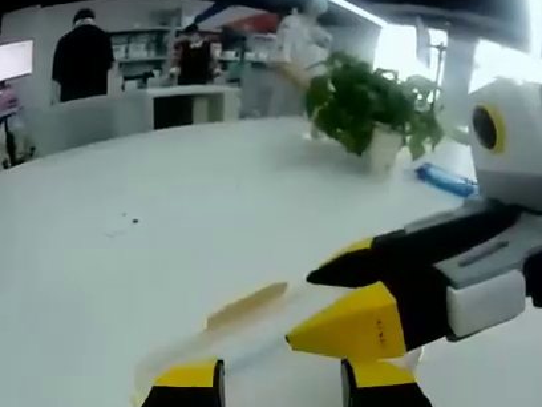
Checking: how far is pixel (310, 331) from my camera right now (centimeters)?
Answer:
About 10.4 centimeters.
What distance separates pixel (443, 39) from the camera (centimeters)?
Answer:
369.5 centimeters or so.
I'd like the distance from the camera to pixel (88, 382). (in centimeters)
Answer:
The depth is 16.4 centimeters.
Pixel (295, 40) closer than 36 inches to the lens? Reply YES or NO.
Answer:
NO
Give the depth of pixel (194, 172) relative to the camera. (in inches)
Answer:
Roughly 23.1 inches from the viewpoint.
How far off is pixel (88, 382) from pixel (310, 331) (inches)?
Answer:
I'd say 8.1 inches.
